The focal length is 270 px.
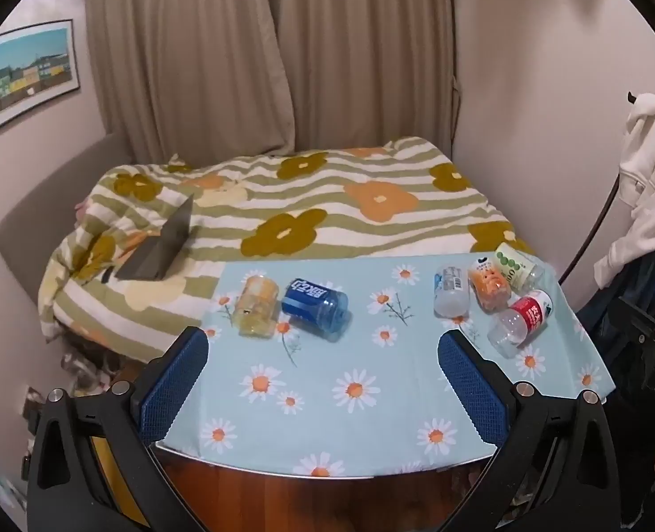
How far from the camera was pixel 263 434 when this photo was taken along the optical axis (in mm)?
304

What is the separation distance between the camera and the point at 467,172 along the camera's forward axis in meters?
1.336

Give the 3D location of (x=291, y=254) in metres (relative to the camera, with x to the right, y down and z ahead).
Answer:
(-0.109, -0.036, 0.823)

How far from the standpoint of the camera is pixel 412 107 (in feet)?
4.749

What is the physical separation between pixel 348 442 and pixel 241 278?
1.175 ft

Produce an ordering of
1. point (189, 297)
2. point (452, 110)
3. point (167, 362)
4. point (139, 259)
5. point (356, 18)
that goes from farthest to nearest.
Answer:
point (452, 110), point (356, 18), point (139, 259), point (189, 297), point (167, 362)

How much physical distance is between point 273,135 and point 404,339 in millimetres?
1388

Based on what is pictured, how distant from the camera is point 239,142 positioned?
4.743 ft

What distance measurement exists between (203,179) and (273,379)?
1209 mm

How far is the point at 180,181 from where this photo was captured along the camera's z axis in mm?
1267

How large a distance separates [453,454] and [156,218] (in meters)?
1.288

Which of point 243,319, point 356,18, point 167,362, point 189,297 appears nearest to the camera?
point 167,362

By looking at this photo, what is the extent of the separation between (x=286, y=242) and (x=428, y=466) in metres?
0.740

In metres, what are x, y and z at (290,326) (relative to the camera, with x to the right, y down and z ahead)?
(-0.059, 0.099, 0.434)

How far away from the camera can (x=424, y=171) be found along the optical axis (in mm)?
1191

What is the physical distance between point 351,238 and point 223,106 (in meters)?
1.156

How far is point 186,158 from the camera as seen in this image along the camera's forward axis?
155.8 centimetres

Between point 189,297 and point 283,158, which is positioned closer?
point 189,297

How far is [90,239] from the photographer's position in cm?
82.7

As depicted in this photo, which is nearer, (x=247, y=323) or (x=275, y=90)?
(x=247, y=323)

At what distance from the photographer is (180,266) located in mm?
849

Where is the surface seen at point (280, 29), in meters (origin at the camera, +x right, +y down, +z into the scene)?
(-0.241, -1.211, 1.001)

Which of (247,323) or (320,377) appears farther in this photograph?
(247,323)
